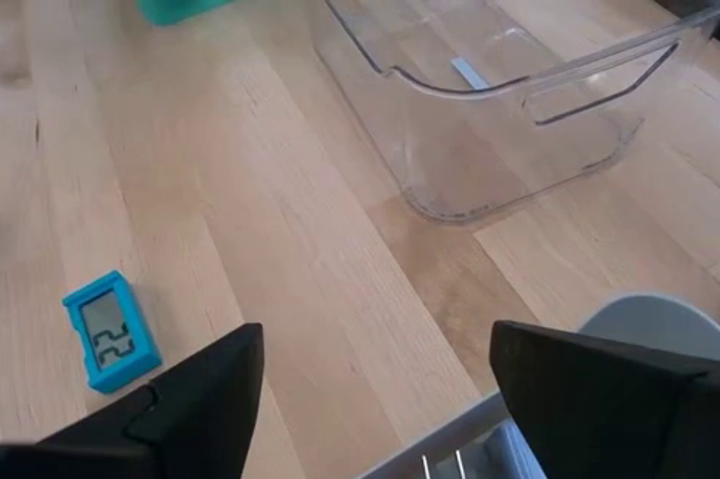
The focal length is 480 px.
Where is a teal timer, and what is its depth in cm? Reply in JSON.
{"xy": [111, 330], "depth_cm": 26.5}
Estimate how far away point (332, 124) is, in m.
0.344
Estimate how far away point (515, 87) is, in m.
0.194
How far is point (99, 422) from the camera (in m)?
0.063
